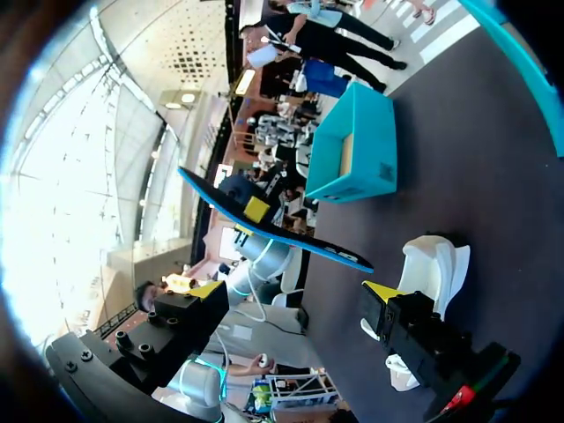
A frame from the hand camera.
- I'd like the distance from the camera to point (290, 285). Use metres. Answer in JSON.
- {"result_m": 1.51}
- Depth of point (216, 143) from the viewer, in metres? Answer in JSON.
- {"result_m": 6.58}
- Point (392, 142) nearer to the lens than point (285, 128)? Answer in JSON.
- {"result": true}
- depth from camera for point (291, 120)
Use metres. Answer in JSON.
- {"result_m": 4.17}
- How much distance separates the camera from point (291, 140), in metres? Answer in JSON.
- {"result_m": 4.65}
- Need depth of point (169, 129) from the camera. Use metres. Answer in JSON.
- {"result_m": 4.71}
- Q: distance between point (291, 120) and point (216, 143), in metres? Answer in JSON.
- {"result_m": 3.93}
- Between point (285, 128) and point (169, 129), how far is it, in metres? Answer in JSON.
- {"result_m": 4.13}
